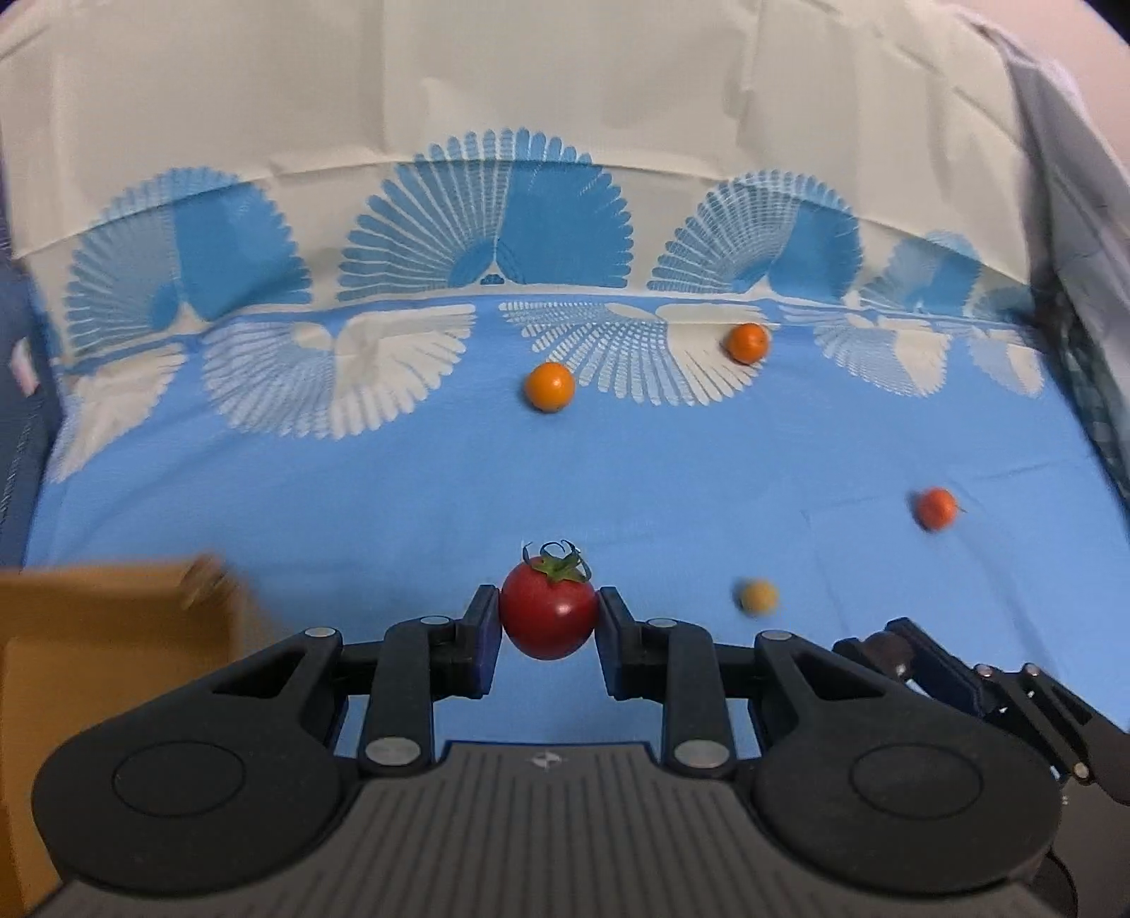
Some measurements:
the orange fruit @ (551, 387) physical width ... 0.04 m
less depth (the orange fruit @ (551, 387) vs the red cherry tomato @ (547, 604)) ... the red cherry tomato
